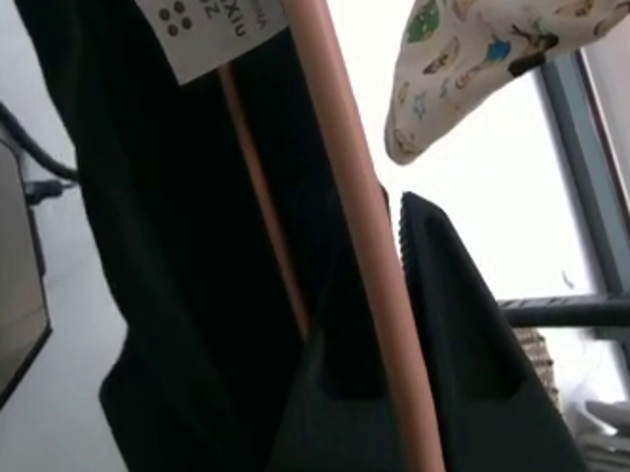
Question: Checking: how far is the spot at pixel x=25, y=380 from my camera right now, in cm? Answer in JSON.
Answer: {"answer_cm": 100.4}

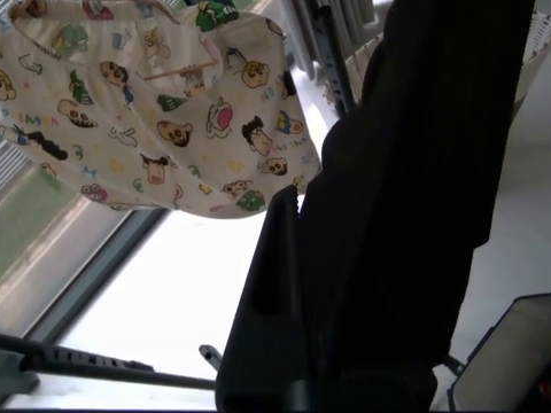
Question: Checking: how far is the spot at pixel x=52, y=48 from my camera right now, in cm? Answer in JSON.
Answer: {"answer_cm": 42.7}

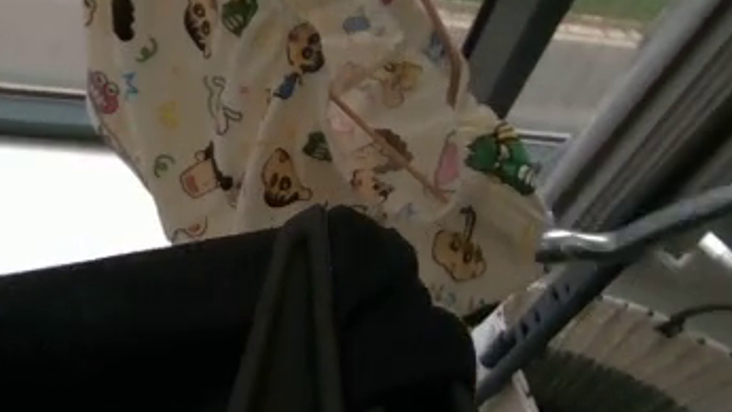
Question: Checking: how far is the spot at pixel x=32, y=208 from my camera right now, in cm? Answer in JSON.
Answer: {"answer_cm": 134.4}

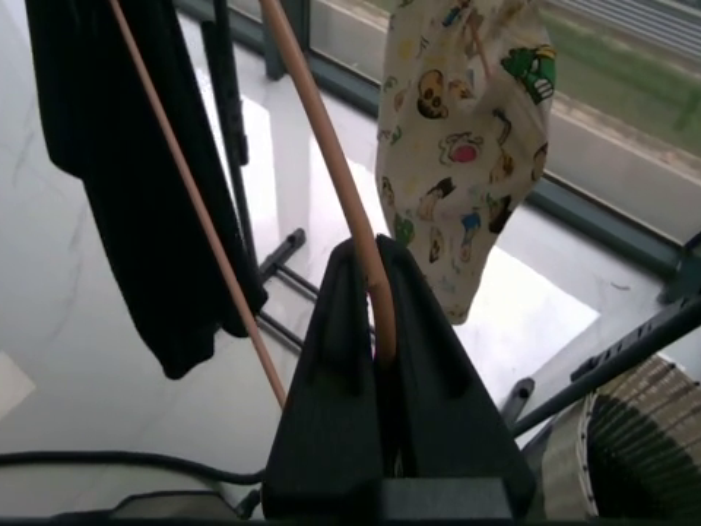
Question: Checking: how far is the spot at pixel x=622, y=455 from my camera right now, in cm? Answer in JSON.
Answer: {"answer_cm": 93.4}

